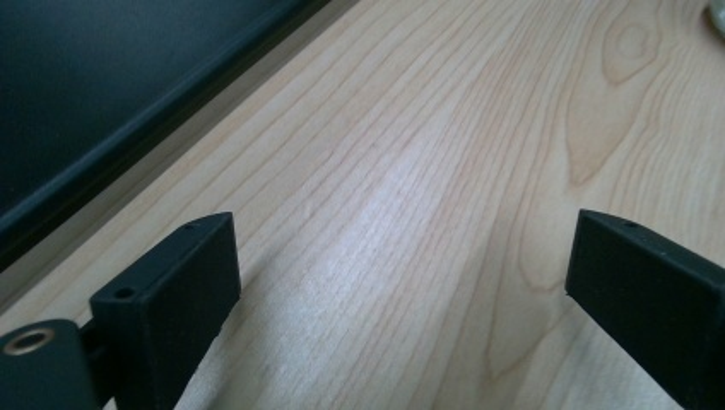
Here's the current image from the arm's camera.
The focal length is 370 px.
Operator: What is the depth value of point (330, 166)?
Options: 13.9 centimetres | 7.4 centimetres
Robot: 13.9 centimetres
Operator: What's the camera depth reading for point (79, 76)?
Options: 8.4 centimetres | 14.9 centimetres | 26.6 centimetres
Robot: 14.9 centimetres
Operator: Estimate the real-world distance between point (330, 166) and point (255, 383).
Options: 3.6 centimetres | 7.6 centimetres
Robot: 7.6 centimetres
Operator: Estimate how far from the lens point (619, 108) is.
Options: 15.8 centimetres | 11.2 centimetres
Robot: 15.8 centimetres
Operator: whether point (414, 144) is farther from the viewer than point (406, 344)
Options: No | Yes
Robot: Yes
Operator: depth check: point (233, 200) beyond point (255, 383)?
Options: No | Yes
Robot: Yes
